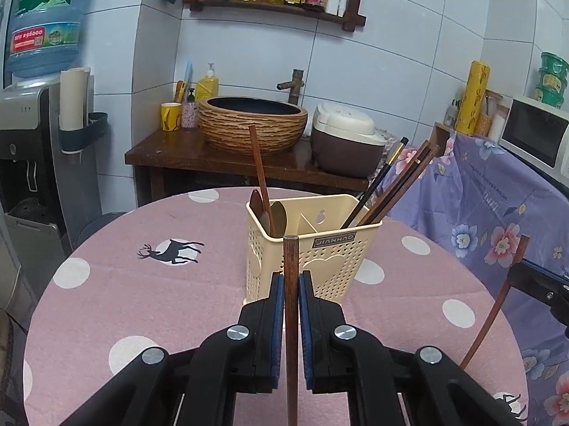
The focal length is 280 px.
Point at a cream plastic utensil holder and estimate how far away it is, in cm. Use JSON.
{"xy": [331, 253], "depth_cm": 28.4}
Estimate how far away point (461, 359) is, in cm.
29.7
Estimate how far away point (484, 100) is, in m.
0.95
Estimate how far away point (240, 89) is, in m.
1.09
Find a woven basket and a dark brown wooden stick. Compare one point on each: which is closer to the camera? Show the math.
Woven basket: pixel (224, 128), depth ~ 77.8 cm
Dark brown wooden stick: pixel (520, 248), depth ~ 14.3 cm
Depths: 14.3 < 77.8
Closer: dark brown wooden stick
